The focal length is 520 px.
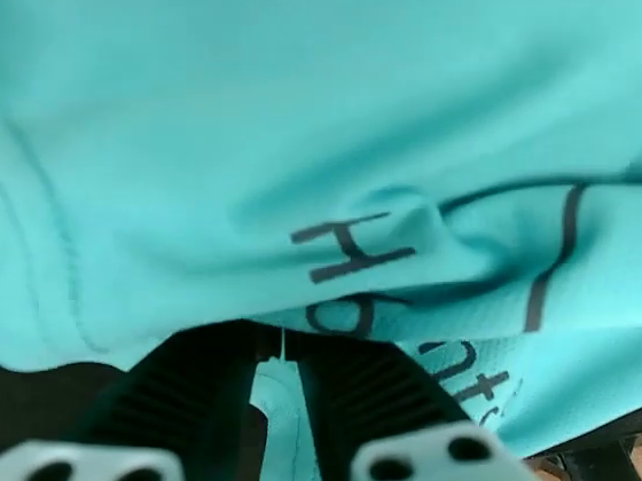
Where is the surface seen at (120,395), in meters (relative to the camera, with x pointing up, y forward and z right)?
(-0.026, 0.089, -0.034)

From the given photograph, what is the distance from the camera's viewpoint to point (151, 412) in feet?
0.286

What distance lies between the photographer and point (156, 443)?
0.081m

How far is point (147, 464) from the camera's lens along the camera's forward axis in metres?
0.073

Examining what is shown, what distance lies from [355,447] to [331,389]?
15 millimetres

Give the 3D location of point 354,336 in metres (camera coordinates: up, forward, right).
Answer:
(-0.020, 0.108, 0.007)

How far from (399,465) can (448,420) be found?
1.2 centimetres

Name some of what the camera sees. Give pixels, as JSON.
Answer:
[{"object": "turquoise shirt", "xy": [344, 147]}]

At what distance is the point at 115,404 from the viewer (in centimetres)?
8.7

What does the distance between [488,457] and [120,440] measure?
5.4cm

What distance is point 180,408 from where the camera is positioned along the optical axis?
89 millimetres

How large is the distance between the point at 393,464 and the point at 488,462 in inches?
0.52

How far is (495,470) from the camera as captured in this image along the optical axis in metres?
0.073

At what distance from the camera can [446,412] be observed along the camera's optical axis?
86 mm

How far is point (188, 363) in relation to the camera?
0.328 ft
